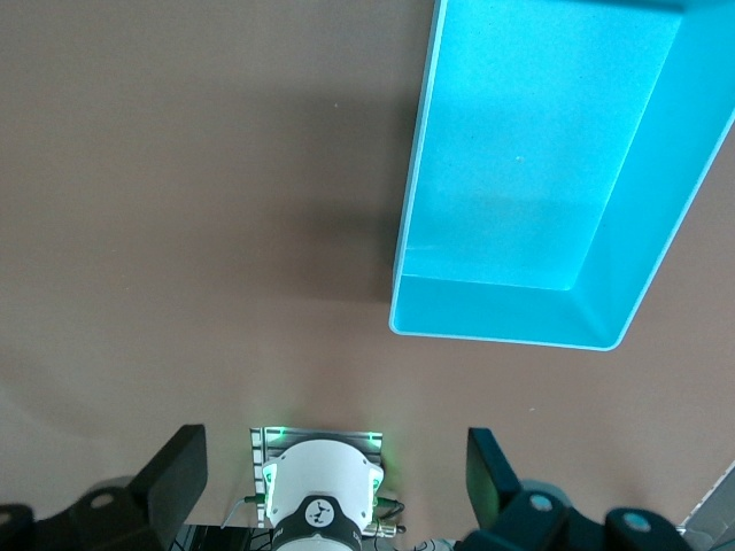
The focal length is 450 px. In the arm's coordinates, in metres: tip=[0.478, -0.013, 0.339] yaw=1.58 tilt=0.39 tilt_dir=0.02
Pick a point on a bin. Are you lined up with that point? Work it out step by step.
Bin: at (505, 316)
Where the gripper would land: (353, 176)
Offset right in the image ≈ 0.162 m
Offset up in the image ≈ -0.140 m
Image right, in the arm's axes = (cos(yaw), sin(yaw)) = (cos(1.58), sin(1.58)) = (-0.009, 1.000)
Image up, in the arm's axes = (-sin(yaw), cos(yaw)) = (-1.000, -0.009)
Move = offset right * image right + offset up * image up = 0.162 * (-0.009, 1.000) + (-0.140) * (-1.000, -0.009) = (0.139, 0.163) m
New position = tip + move = (0.478, -0.013) + (0.139, 0.163) = (0.617, 0.150) m
Distance to move = sqrt(0.139^2 + 0.163^2) = 0.214 m
Lined up (within 0.02 m)? 0.214 >= 0.02, so no
